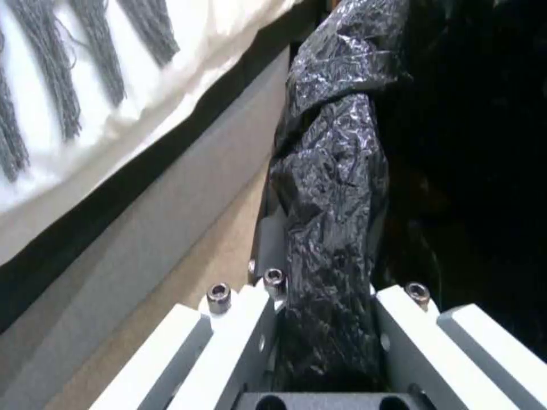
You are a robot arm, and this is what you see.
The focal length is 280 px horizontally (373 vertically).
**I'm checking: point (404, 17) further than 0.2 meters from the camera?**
No

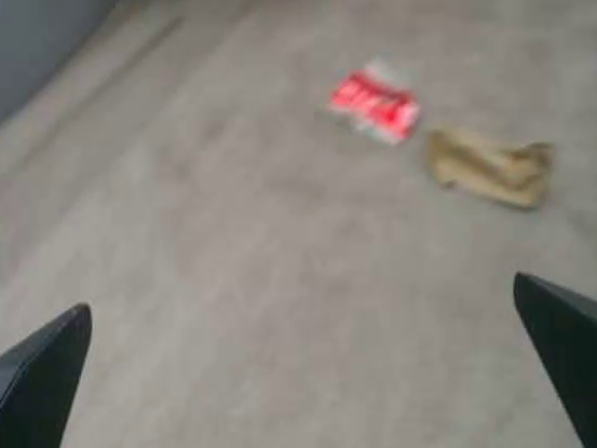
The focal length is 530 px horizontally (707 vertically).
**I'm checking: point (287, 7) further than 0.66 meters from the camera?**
Yes

